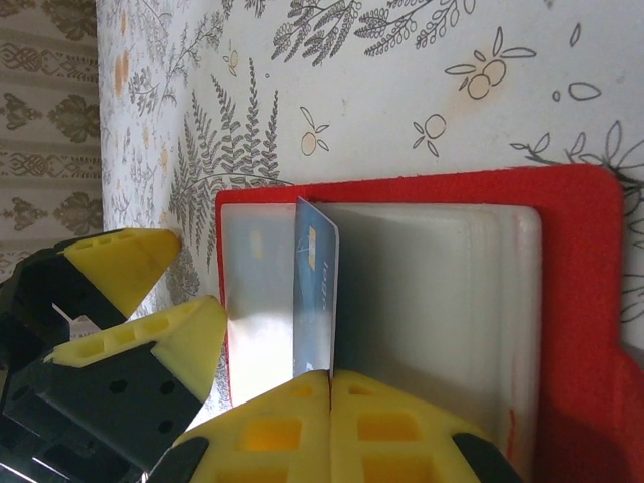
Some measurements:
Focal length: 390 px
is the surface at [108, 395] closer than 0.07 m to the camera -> nope
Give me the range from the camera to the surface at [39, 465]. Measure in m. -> Roughly 0.150 m from the viewpoint.
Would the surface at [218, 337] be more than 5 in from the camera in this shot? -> yep
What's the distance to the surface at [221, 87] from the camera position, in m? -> It's roughly 0.188 m from the lens.
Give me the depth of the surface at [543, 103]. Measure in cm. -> The depth is 7.1 cm.
